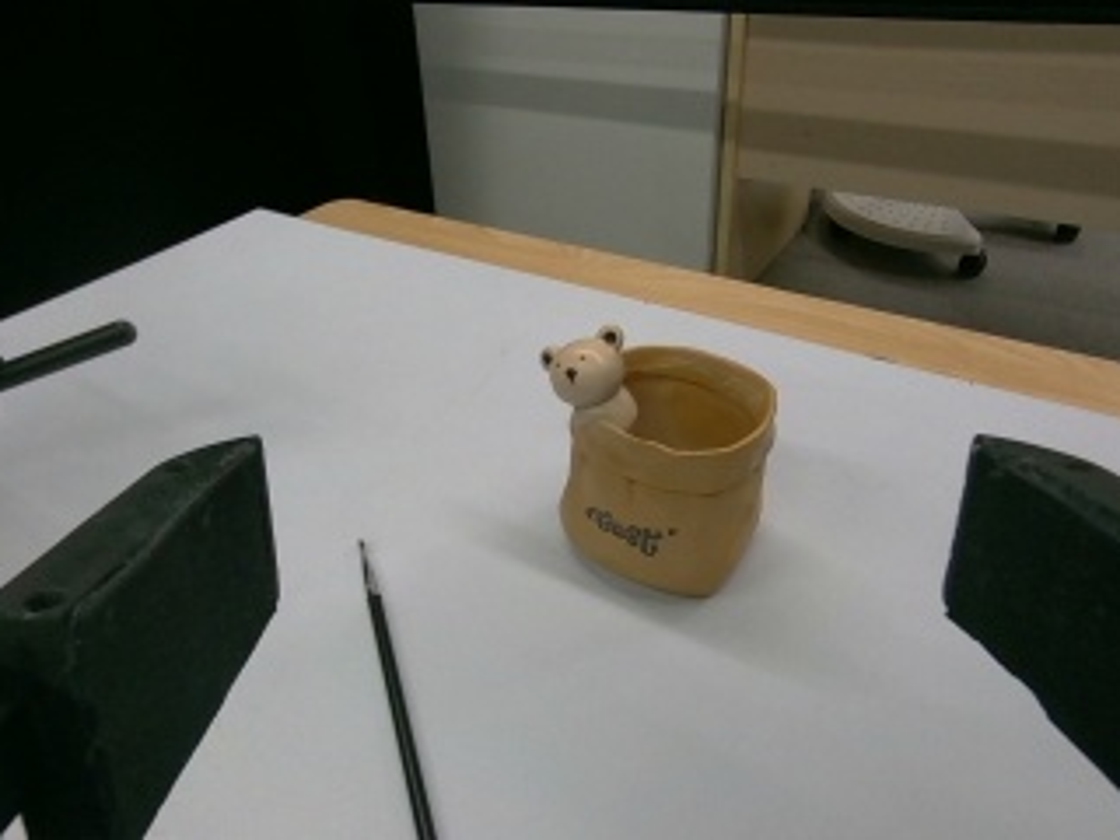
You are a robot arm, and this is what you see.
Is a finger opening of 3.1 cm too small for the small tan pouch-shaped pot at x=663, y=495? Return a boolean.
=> True
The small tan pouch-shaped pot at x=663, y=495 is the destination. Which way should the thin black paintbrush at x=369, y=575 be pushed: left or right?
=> Right
